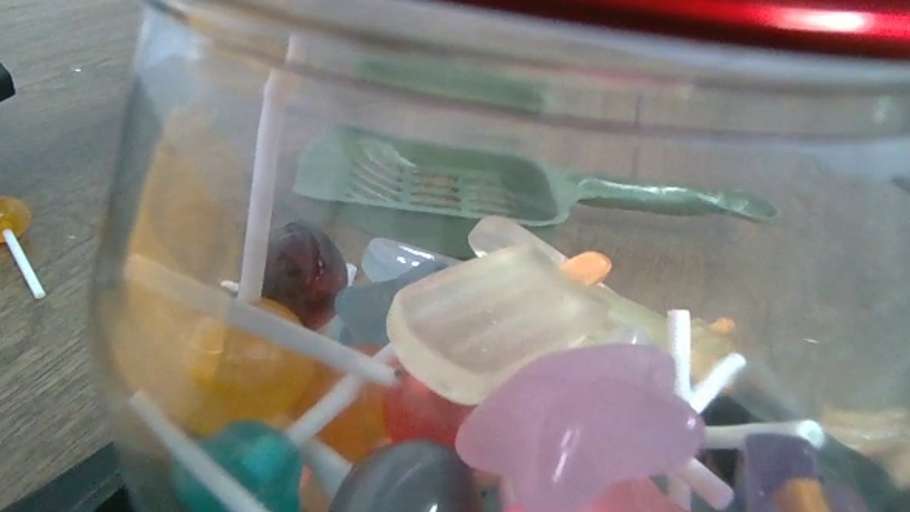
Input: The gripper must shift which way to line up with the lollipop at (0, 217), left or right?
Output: left
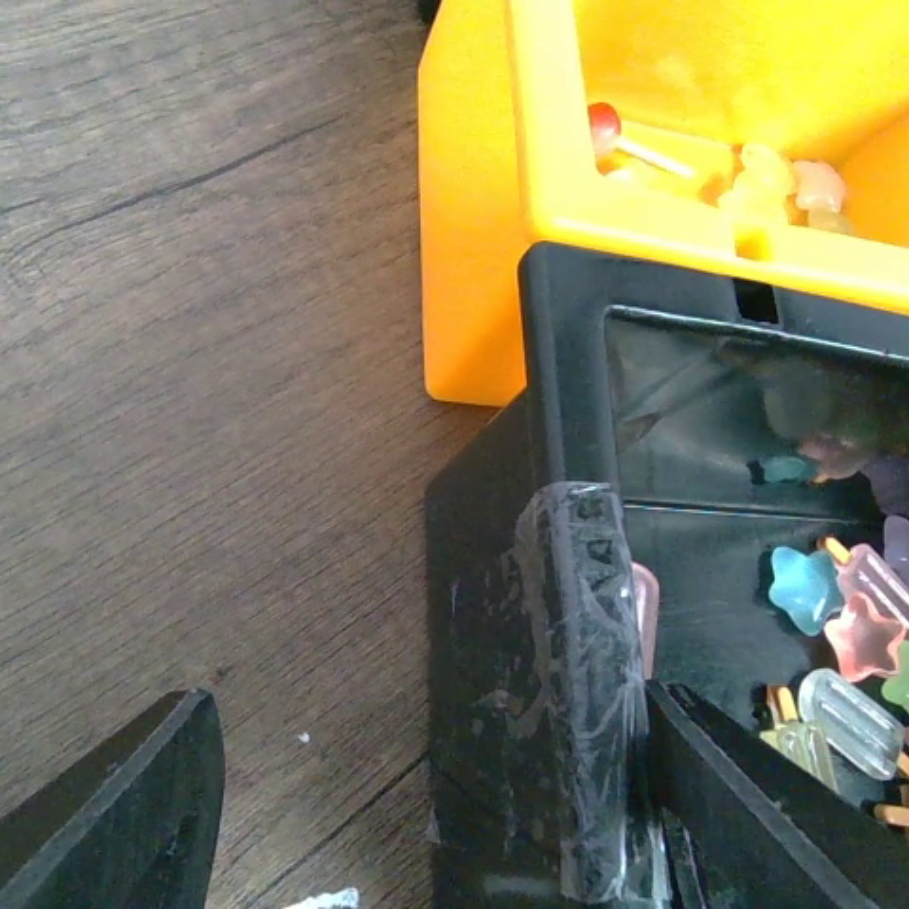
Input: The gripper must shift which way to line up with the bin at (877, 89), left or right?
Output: right
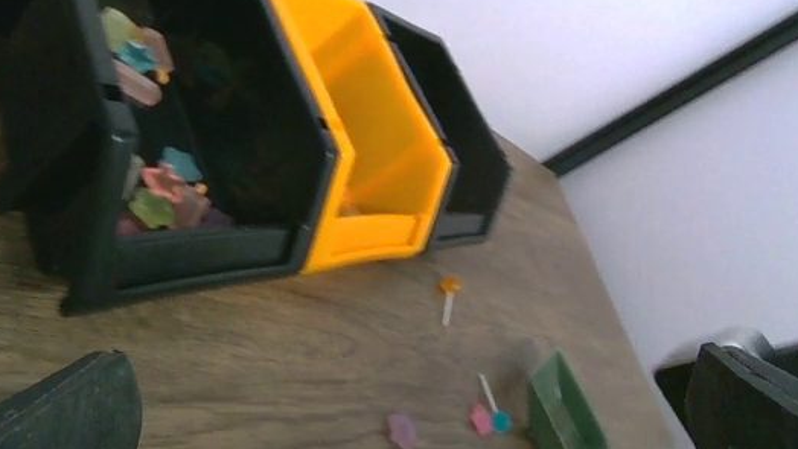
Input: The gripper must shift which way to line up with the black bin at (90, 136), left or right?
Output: left
